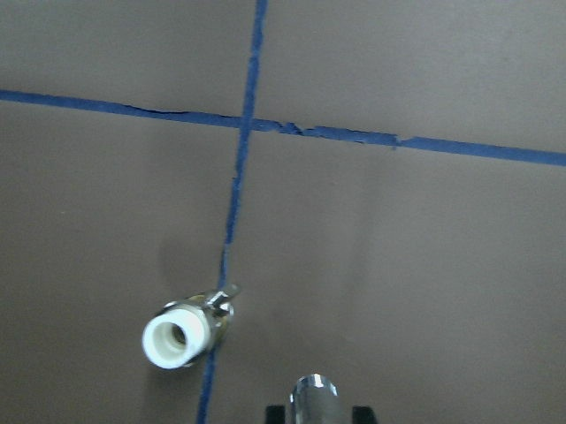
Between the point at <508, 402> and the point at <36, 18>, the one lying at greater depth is the point at <36, 18>.
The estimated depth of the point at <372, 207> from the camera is 33.5 cm.
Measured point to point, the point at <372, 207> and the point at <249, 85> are 14.8 cm apart.
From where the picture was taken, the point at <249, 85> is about 35.4 cm away.
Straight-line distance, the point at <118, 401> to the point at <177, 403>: 5.3 cm.
